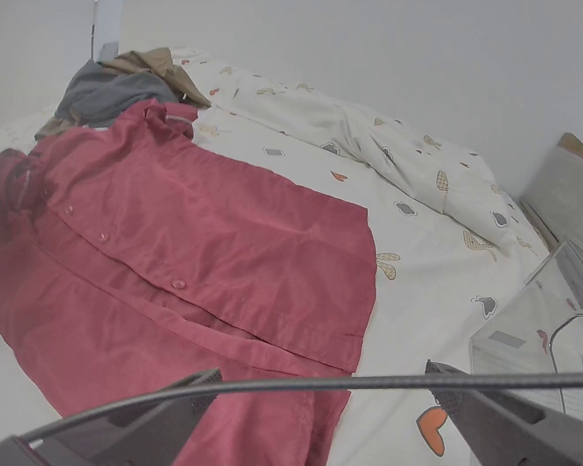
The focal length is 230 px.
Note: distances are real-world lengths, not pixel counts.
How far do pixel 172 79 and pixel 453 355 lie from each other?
823mm

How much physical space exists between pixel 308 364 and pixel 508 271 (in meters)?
0.409

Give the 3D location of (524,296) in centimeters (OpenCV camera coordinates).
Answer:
(20.2, 5.0, 13.2)

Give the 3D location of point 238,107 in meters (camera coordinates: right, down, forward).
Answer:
(-0.172, -0.392, 0.680)

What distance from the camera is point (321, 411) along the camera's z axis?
122 millimetres

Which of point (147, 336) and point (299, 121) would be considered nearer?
point (147, 336)

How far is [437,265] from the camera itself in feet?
0.889

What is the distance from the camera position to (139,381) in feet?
0.354

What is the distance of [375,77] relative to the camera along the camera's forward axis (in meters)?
0.822

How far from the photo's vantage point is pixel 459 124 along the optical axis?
2.483 feet

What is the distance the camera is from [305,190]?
13.54 inches

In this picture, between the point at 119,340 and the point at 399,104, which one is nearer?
the point at 119,340

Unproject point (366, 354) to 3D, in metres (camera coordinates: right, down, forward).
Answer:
(0.060, 0.099, 0.165)

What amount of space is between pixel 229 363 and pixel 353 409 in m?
0.094

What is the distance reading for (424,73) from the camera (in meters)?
0.721

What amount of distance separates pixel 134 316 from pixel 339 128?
1.766 feet

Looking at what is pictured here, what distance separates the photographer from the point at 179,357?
0.408ft

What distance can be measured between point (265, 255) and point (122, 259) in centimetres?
13.9

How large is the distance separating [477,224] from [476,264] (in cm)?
11.3

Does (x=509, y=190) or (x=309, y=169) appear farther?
(x=509, y=190)

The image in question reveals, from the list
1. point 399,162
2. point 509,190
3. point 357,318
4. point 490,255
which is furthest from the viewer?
point 509,190

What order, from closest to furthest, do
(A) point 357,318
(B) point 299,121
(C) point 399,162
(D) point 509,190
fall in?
(A) point 357,318, (C) point 399,162, (B) point 299,121, (D) point 509,190

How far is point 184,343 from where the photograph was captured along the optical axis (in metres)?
0.132
